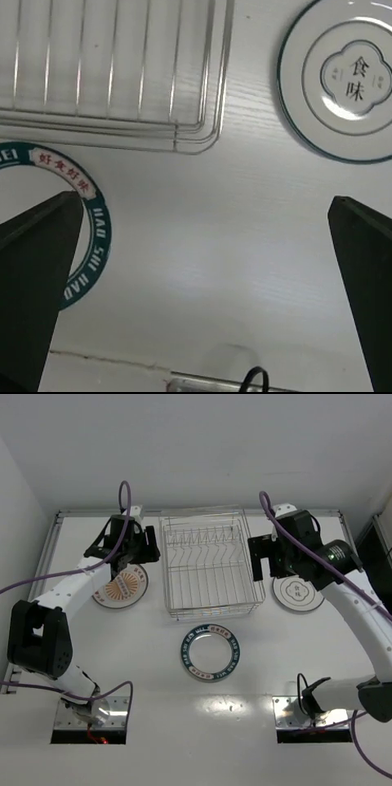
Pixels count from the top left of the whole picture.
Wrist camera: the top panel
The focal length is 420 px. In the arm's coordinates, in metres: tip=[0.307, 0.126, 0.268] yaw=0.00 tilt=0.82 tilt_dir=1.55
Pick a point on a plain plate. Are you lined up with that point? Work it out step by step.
Plain plate: pixel (363, 73)
Going straight down, the gripper lands at: (196, 154)
Offset right in the image ≈ 0.175 m
Offset up in the image ≈ 0.084 m
Image right, in the arm's axes = (cos(yaw), sin(yaw)) = (cos(0.00), sin(0.00)) = (1.000, 0.000)
Image up, in the arm's axes = (-sin(yaw), cos(yaw)) = (0.000, 1.000)
Move = offset right × image right + offset up × image up = 0.175 × (1.000, 0.000) + 0.084 × (0.000, 1.000) = (0.175, 0.084) m
Target = tip + move = (0.307, 0.126) + (0.175, 0.084) = (0.482, 0.210) m
Length of the move = √(0.175² + 0.084²) = 0.194 m
Lined up (within 0.02 m)? 0.194 ≥ 0.02, so no
